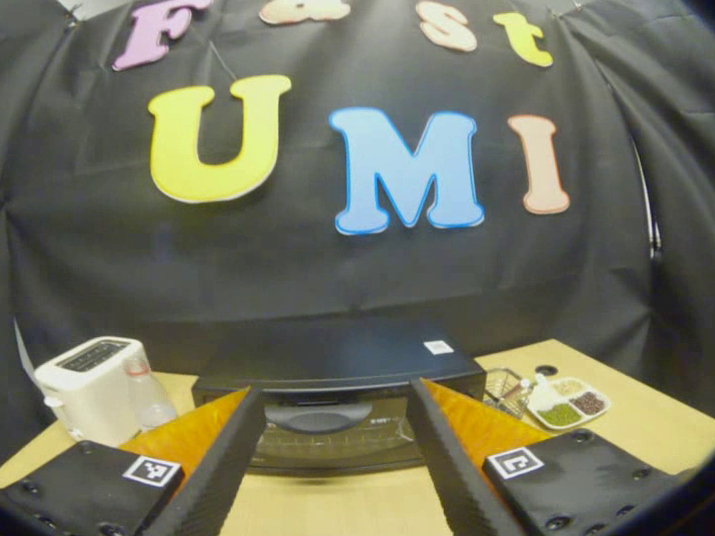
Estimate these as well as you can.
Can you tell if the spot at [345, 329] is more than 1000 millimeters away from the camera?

No.

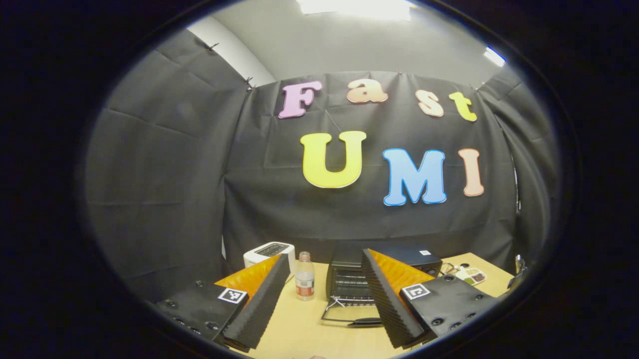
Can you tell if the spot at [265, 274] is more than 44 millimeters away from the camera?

Yes.

